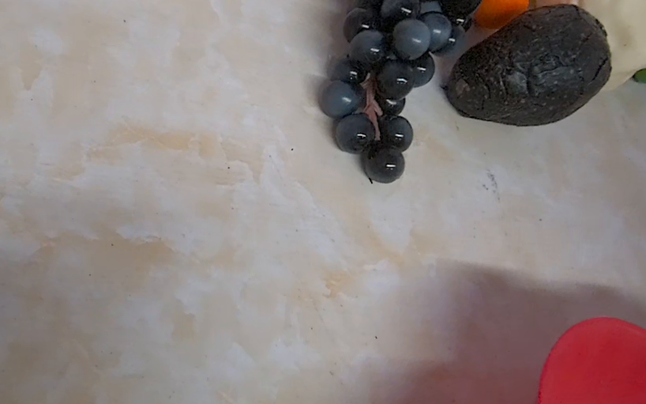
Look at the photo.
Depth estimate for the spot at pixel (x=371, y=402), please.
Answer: Depth: 9.4 in.
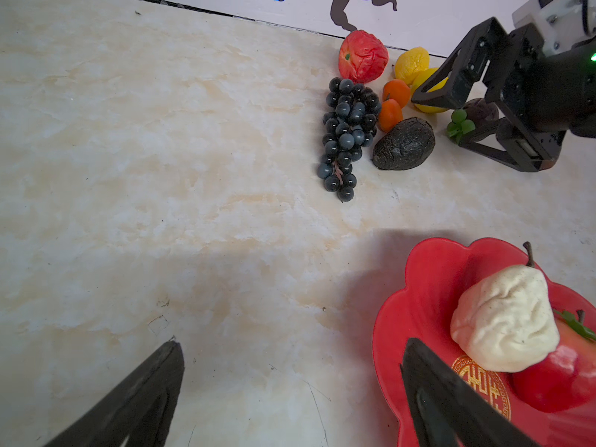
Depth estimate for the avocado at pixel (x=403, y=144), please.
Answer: Depth: 12.1 in.
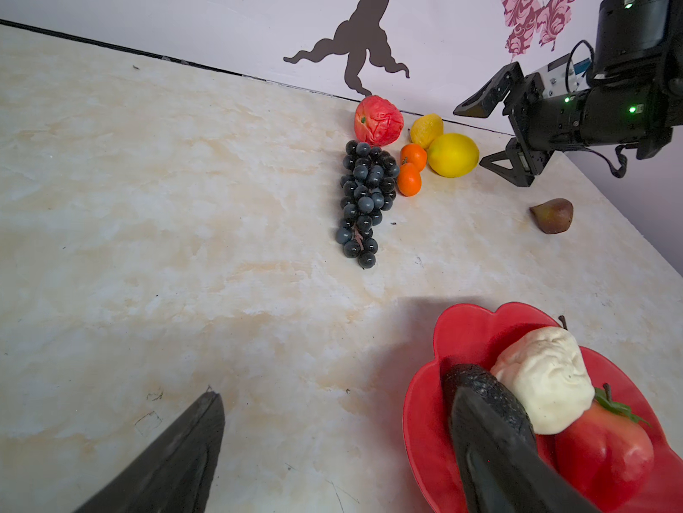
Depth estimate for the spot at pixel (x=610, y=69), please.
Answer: Depth: 10.8 in.
